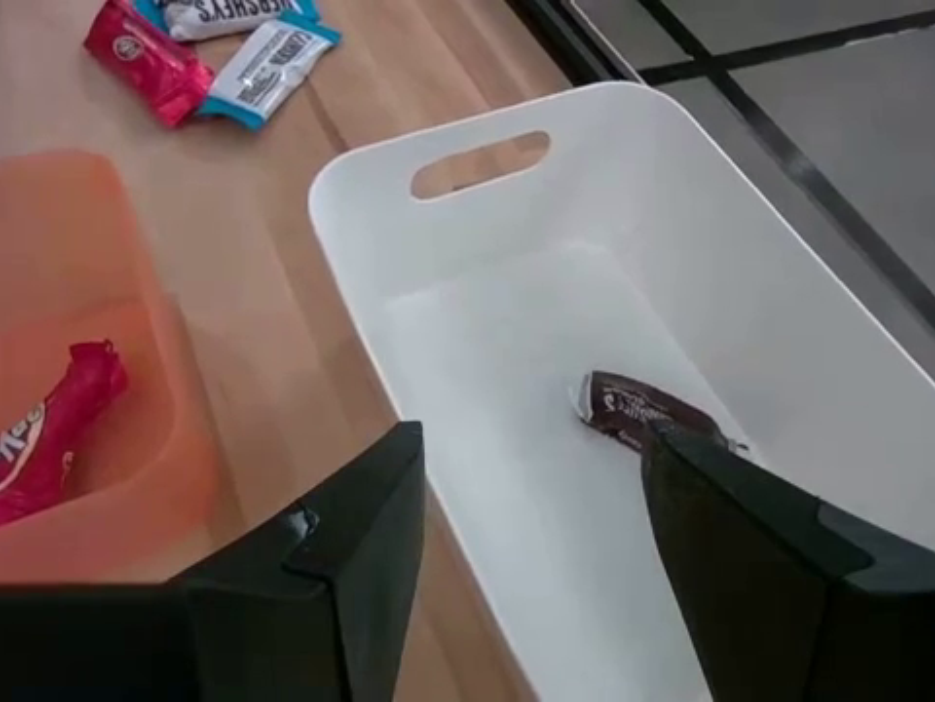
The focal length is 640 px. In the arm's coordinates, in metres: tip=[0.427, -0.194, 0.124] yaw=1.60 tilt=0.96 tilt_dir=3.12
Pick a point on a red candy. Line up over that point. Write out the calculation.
Red candy: at (2, 480)
Going straight down, the gripper lands at: (497, 608)
Gap right in the picture: about -0.155 m
Gap up in the picture: about 0.029 m
Picture right, in the arm's axes = (cos(yaw), sin(yaw)) = (cos(1.60), sin(1.60)) = (-0.029, 1.000)
Picture up, in the arm's axes = (-sin(yaw), cos(yaw)) = (-1.000, -0.029)
Move = gap right * picture right + gap up * picture up = -0.155 * (-0.029, 1.000) + 0.029 * (-1.000, -0.029) = (-0.025, -0.156) m
New position = tip + move = (0.427, -0.194) + (-0.025, -0.156) = (0.402, -0.350) m
Distance to move = sqrt((-0.025)^2 + (-0.156)^2) = 0.158 m
Lined up to begin with (within 0.02 m)? 0.158 >= 0.02, so no
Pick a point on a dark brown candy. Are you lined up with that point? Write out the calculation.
Dark brown candy: at (622, 402)
Going straight down, the gripper lands at: (497, 608)
Gap right in the picture: about 0.045 m
Gap up in the picture: about 0.067 m
Picture right, in the arm's axes = (cos(yaw), sin(yaw)) = (cos(1.60), sin(1.60)) = (-0.029, 1.000)
Picture up, in the arm's axes = (-sin(yaw), cos(yaw)) = (-1.000, -0.029)
Move = gap right * picture right + gap up * picture up = 0.045 * (-0.029, 1.000) + 0.067 * (-1.000, -0.029) = (-0.068, 0.043) m
New position = tip + move = (0.427, -0.194) + (-0.068, 0.043) = (0.359, -0.151) m
Distance to move = sqrt((-0.068)^2 + 0.043^2) = 0.080 m
Lined up (within 0.02 m)? 0.080 >= 0.02, so no
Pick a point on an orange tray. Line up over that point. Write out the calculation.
Orange tray: at (12, 270)
Going straight down, the gripper lands at: (497, 608)
Gap right in the picture: about -0.179 m
Gap up in the picture: about 0.104 m
Picture right, in the arm's axes = (cos(yaw), sin(yaw)) = (cos(1.60), sin(1.60)) = (-0.029, 1.000)
Picture up, in the arm's axes = (-sin(yaw), cos(yaw)) = (-1.000, -0.029)
Move = gap right * picture right + gap up * picture up = -0.179 * (-0.029, 1.000) + 0.104 * (-1.000, -0.029) = (-0.099, -0.182) m
New position = tip + move = (0.427, -0.194) + (-0.099, -0.182) = (0.328, -0.376) m
Distance to move = sqrt((-0.099)^2 + (-0.182)^2) = 0.207 m
Lined up to begin with (within 0.02 m)? 0.207 >= 0.02, so no
